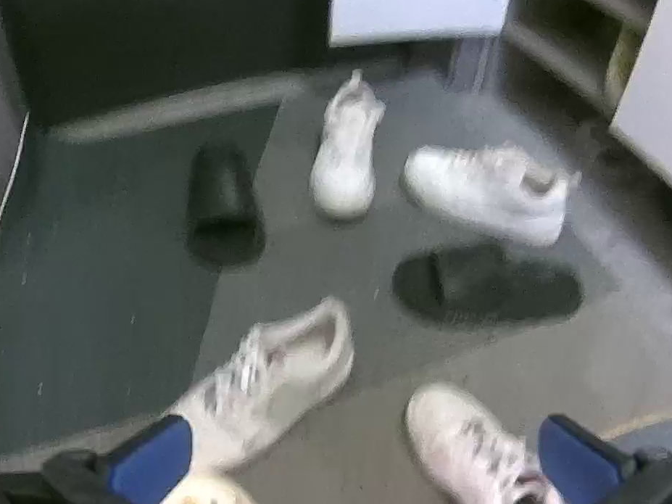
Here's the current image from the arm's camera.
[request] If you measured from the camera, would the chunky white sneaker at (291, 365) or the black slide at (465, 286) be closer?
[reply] The chunky white sneaker.
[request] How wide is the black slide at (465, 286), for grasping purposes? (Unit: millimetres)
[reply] Around 114 millimetres.
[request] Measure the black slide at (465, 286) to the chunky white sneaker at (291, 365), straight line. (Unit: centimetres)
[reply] Around 27.7 centimetres.
